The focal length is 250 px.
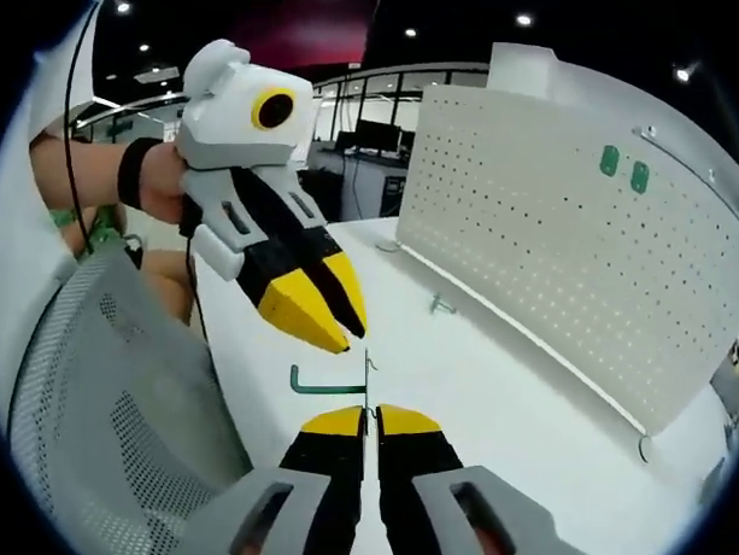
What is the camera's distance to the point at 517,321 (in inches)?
15.02

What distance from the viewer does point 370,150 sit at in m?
2.750

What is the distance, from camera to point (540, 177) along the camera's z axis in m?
0.296

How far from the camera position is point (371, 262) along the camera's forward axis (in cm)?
50.1

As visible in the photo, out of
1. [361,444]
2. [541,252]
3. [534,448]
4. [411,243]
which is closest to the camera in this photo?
[361,444]

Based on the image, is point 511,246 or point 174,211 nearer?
point 174,211

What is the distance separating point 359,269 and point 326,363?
0.742 ft

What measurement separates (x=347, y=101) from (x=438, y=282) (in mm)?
5523

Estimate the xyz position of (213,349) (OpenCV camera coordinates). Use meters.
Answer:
(-0.191, 0.086, 0.262)

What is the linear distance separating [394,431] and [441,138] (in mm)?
484

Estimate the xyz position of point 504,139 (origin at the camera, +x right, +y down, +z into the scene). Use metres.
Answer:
(0.215, -0.224, 0.324)

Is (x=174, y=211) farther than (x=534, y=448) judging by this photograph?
No

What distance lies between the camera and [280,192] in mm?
148

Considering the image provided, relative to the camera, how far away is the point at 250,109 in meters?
0.100

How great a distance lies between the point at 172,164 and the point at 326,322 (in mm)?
145

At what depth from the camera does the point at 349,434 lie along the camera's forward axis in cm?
7.8

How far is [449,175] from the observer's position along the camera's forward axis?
1.415 ft

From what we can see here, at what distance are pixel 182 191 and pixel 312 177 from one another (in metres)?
2.752

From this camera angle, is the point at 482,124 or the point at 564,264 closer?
the point at 564,264

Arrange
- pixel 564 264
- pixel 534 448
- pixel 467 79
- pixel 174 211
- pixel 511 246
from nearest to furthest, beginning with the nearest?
pixel 174 211
pixel 534 448
pixel 564 264
pixel 511 246
pixel 467 79

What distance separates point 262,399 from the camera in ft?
0.727

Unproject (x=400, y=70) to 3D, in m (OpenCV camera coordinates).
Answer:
(0.549, -3.713, 3.420)

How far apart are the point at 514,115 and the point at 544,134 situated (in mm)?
60
